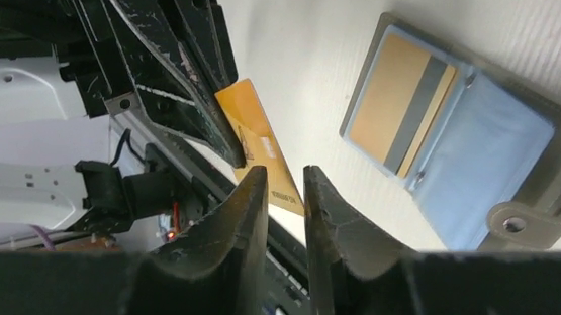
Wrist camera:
If we want the gripper closer to the tan credit card seen at (239,97), do we nudge it right or left?
(A) right (B) left
Answer: (B) left
Relative to the gold VIP credit card seen at (411,77), how far left/right, up/down and forward/back is the tan credit card seen at (239,97), using the camera's directions?
(A) right 10.0 centimetres / down 2.0 centimetres / back 10.7 centimetres (B) left 10.0 centimetres / down 2.0 centimetres / back 10.7 centimetres
Answer: (B) left 10.0 centimetres / down 2.0 centimetres / back 10.7 centimetres
